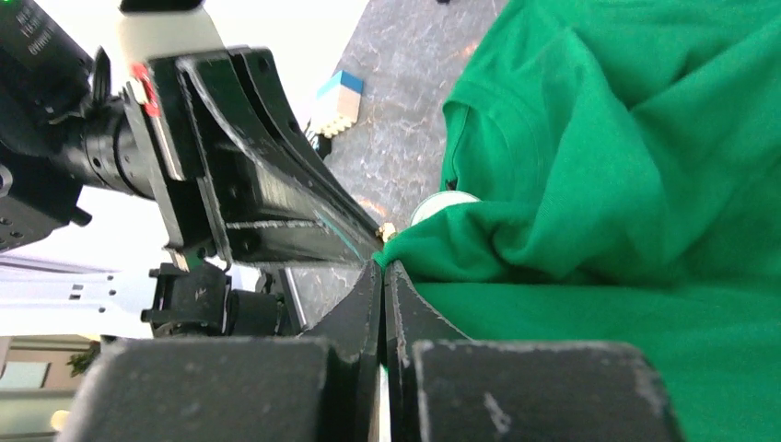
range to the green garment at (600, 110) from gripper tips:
10.8 cm
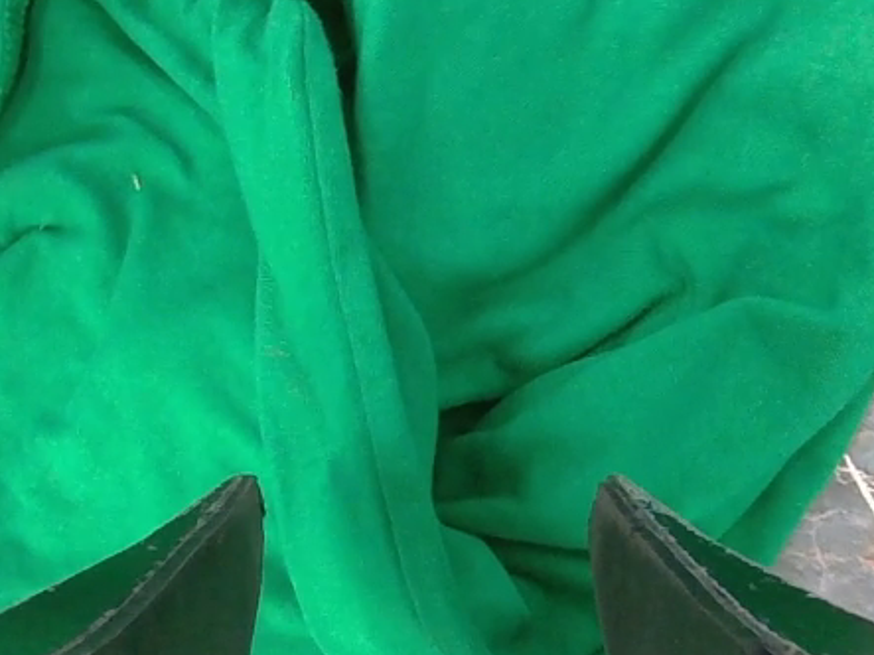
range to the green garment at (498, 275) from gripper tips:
5.8 cm
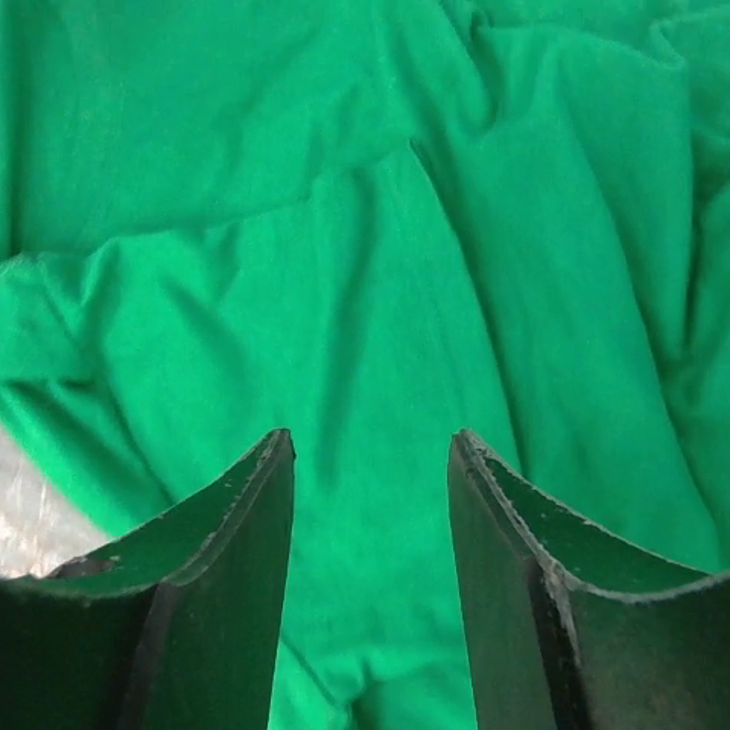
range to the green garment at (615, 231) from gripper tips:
10.4 cm
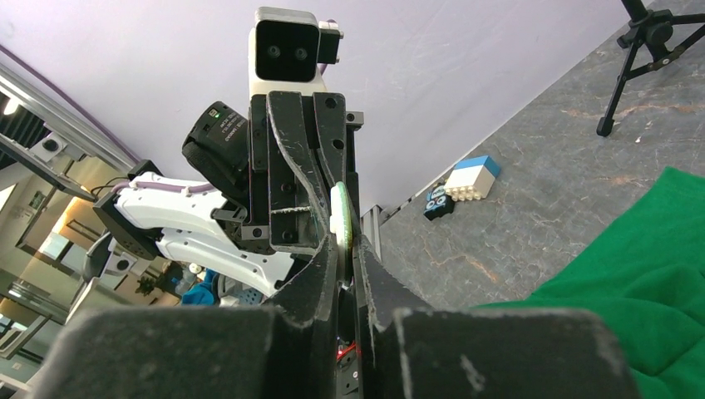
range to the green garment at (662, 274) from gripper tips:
25.2 cm
